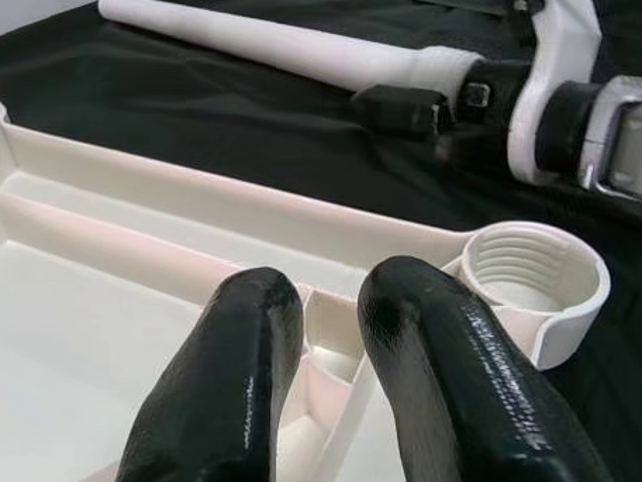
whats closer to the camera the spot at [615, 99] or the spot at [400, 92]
It looks like the spot at [615, 99] is nearer.

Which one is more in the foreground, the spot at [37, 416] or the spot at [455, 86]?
The spot at [37, 416].

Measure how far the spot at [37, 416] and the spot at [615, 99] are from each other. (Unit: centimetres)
They're about 28.0 cm apart.

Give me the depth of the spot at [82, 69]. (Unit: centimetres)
Depth: 49.4 cm.

